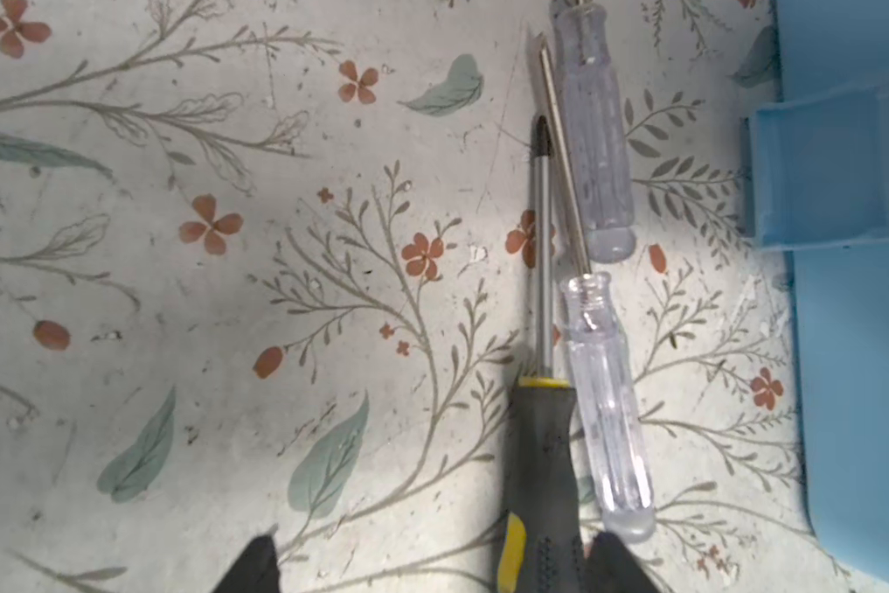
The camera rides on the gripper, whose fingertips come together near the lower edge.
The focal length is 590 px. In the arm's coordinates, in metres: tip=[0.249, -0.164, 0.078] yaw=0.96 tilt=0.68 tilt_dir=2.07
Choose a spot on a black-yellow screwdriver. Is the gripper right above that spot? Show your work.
Black-yellow screwdriver: pixel (540, 571)
Spot straight below the gripper: (339, 470)
Offset right in the picture ≈ 0.049 m
Offset up in the picture ≈ -0.023 m
Picture right, in the arm's axes = (cos(yaw), sin(yaw)) = (cos(0.96), sin(0.96)) = (0.574, 0.819)
Picture up, in the arm's axes = (-sin(yaw), cos(yaw)) = (-0.819, 0.574)
Move = offset right · picture right + offset up · picture up = 0.049 · (0.574, 0.819) + (-0.023) · (-0.819, 0.574) = (0.047, 0.027) m
Goal = tip + move = (0.249, -0.164) + (0.047, 0.027) = (0.296, -0.137) m
Length of the move = √(0.047² + 0.027²) = 0.054 m
Lined up (within 0.02 m)? 0.054 ≥ 0.02, so no
